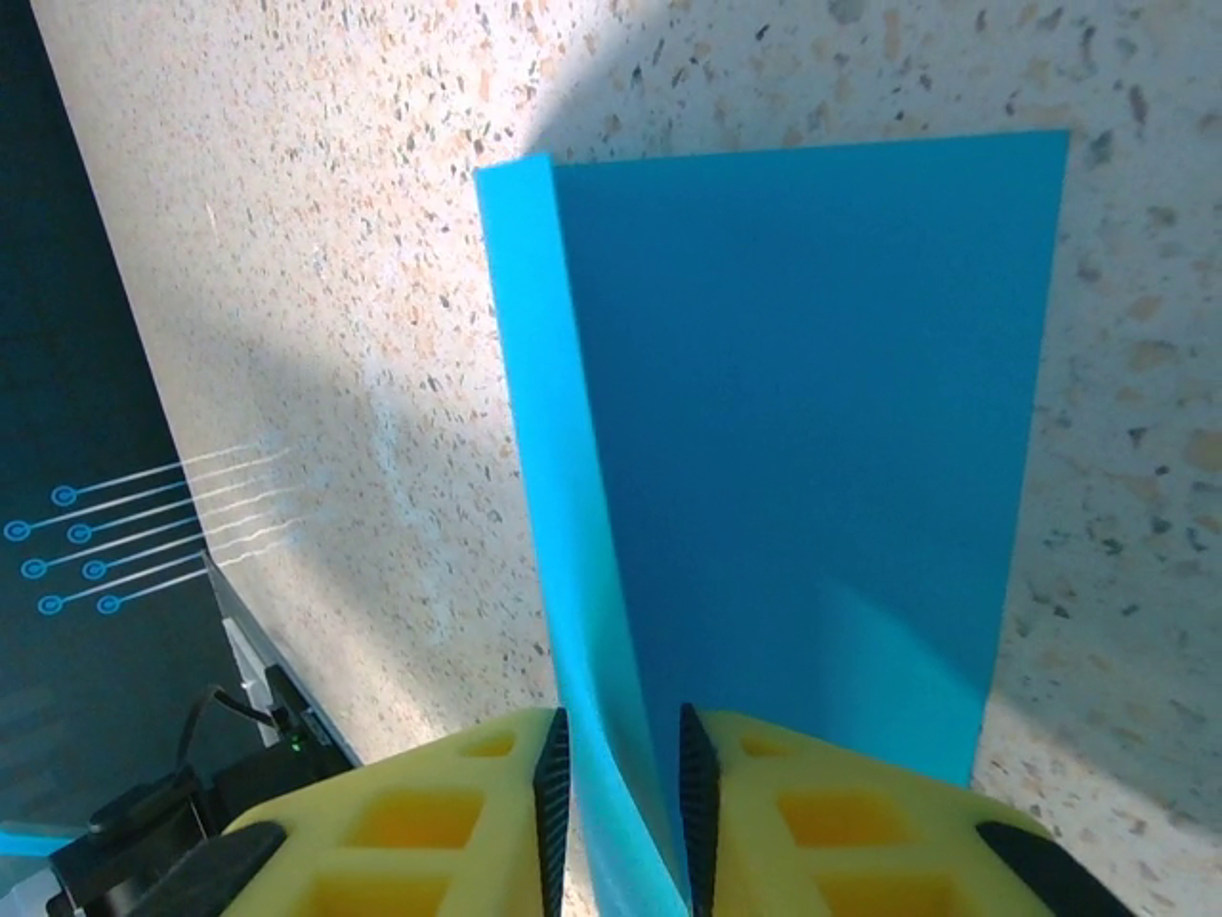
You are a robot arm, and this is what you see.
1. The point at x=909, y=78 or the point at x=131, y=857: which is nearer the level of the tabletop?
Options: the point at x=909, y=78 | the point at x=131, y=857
the point at x=909, y=78
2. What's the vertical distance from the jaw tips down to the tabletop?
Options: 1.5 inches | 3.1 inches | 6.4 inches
1.5 inches
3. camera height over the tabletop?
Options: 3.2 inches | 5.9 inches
3.2 inches
